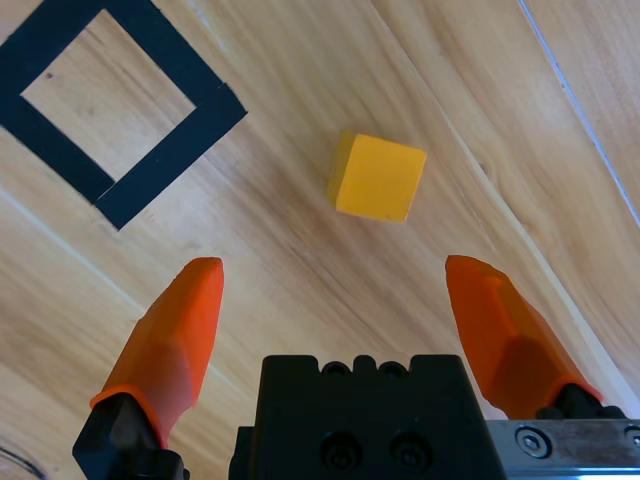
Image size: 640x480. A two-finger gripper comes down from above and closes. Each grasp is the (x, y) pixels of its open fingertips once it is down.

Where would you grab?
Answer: [[294, 166], [433, 181]]

